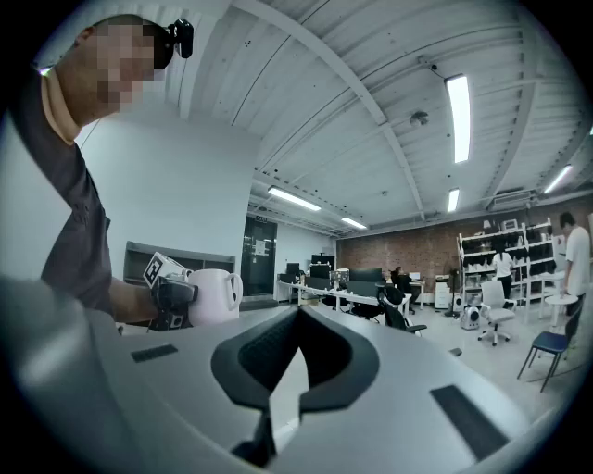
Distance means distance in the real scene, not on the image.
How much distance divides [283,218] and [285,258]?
54.40 inches

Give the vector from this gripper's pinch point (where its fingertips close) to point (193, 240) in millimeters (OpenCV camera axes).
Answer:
(-895, -34, 905)

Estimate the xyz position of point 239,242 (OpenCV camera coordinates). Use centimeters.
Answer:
(-58.5, 4.0, 129.0)

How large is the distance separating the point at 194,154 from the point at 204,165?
0.166 m

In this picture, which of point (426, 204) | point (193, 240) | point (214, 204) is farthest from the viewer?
point (426, 204)

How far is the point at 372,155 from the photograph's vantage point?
1.781 metres

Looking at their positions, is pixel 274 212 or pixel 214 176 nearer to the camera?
pixel 214 176

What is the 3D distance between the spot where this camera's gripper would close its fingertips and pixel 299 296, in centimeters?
358.5

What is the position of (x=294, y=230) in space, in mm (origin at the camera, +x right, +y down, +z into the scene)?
(-202, -255, 5052)

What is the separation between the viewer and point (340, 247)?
611.3cm

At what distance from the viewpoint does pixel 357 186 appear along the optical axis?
2.651 meters

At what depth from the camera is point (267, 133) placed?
1519 millimetres

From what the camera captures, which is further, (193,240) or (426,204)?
(426,204)

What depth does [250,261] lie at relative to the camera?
13.166 ft

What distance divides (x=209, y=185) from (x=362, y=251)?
538.8cm

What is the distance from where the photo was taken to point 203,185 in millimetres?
1105

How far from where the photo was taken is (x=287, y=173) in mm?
2368

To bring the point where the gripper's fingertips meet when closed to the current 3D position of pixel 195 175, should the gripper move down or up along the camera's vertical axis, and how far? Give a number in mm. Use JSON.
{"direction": "up", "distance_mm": 639}

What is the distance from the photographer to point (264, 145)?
1724 mm

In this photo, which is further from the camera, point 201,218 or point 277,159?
point 277,159

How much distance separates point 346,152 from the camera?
1790mm

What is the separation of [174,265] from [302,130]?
6.213 feet

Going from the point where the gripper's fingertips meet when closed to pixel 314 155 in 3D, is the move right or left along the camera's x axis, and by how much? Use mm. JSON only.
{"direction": "right", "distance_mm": 229}

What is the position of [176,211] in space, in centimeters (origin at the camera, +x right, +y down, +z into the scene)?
(-103.5, -22.3, 93.6)

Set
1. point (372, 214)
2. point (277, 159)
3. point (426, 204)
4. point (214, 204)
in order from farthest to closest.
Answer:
point (372, 214)
point (426, 204)
point (277, 159)
point (214, 204)

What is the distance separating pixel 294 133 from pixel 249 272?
366.7 centimetres

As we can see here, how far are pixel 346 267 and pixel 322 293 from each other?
337.3cm
